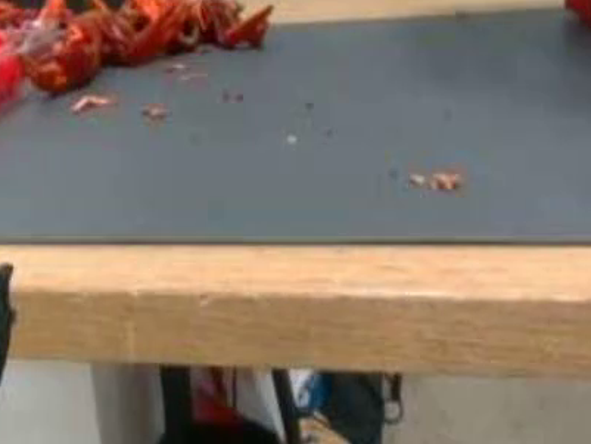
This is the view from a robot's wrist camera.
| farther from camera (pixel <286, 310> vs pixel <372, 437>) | pixel <372, 437> |
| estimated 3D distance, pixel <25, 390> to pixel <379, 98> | 86.3cm |
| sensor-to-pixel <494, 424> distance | 150.4cm |
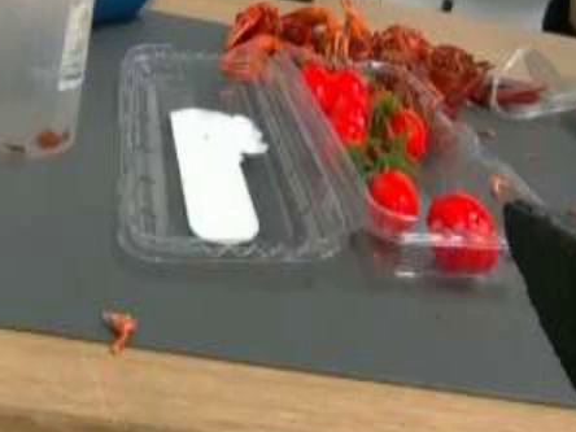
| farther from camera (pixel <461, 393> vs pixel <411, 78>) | pixel <411, 78> |
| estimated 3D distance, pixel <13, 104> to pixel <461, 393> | 22.9cm |
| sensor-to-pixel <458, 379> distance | 26.8cm |
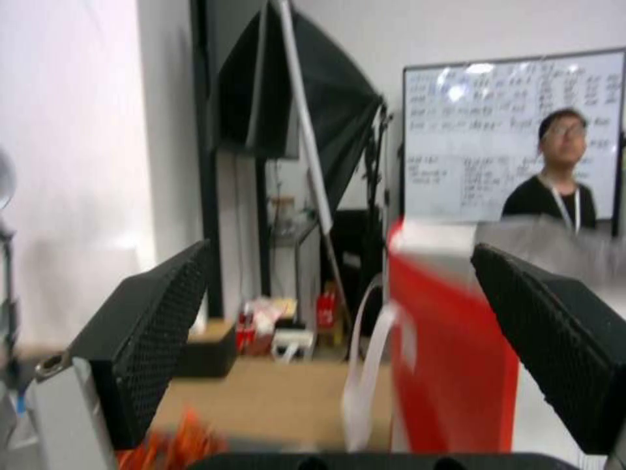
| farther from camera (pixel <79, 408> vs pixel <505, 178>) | pixel <505, 178> |
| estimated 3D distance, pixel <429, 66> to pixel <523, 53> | 66.1cm |
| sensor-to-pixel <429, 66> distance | 221.0cm |
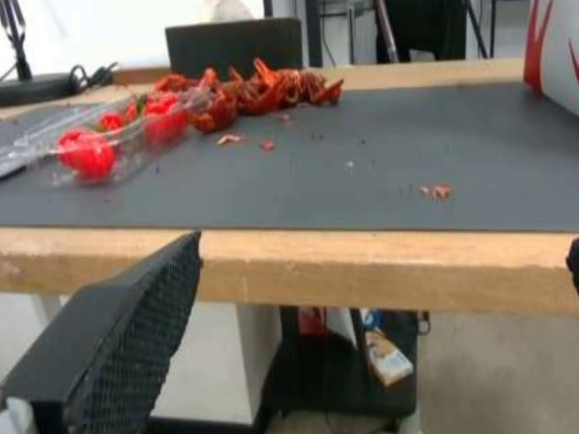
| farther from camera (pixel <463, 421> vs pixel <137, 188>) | pixel <463, 421> |
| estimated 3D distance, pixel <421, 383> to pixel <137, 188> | 112.3cm |
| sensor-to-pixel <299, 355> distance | 136.2cm |
